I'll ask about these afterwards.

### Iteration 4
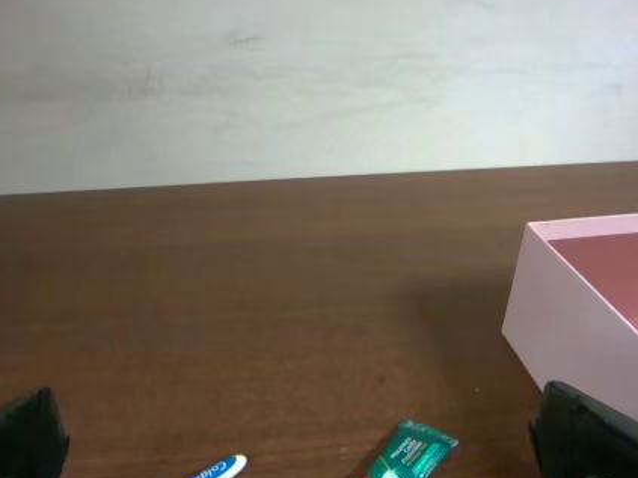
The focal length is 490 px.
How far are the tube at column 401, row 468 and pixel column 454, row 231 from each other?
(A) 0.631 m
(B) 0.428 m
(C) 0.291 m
C


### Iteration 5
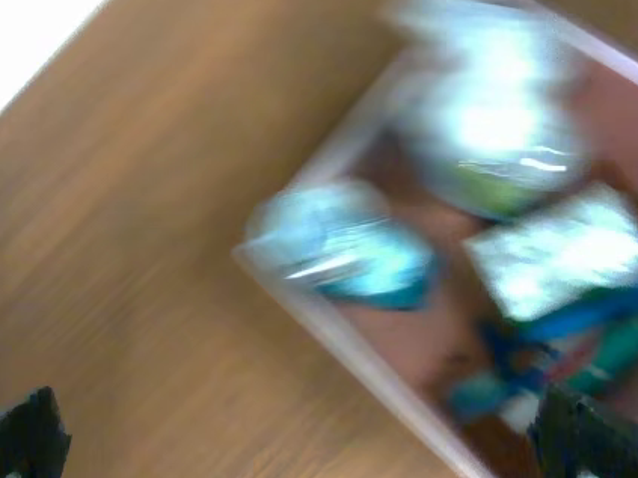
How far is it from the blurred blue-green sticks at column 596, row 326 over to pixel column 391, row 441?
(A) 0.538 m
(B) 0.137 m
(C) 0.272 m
B

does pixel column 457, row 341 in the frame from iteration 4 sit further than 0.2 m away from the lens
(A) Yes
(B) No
A

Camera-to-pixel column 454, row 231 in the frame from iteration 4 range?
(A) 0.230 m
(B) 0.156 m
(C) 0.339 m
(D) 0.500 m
D

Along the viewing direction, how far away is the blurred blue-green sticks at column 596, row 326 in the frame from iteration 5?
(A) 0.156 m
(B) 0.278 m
B

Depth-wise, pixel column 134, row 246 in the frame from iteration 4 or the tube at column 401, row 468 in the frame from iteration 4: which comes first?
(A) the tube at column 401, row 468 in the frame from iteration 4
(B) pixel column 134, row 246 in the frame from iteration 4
A

